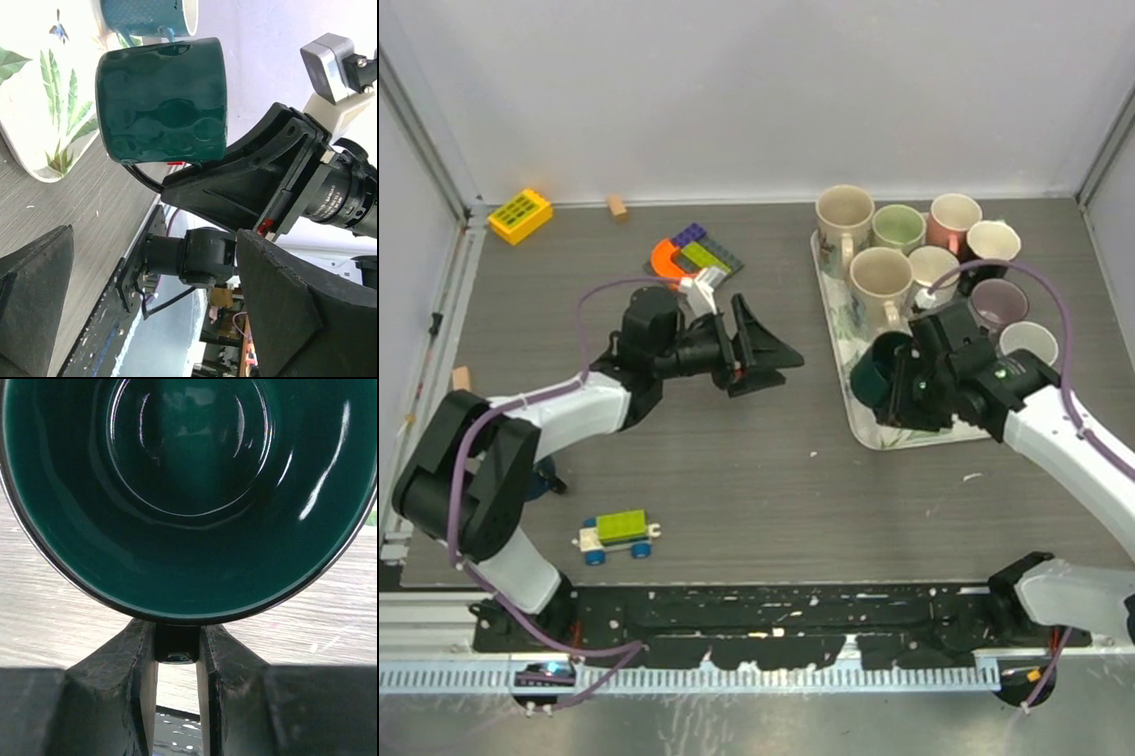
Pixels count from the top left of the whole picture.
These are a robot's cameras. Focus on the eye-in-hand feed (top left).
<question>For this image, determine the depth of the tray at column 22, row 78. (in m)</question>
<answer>0.277 m</answer>
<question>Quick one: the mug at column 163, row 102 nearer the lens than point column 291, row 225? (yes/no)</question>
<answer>Yes</answer>
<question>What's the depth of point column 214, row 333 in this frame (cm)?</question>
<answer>344.5 cm</answer>
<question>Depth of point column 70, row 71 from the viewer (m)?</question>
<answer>0.342 m</answer>
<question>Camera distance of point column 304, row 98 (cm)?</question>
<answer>67.4 cm</answer>
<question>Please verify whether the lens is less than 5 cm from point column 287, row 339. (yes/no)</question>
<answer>No</answer>
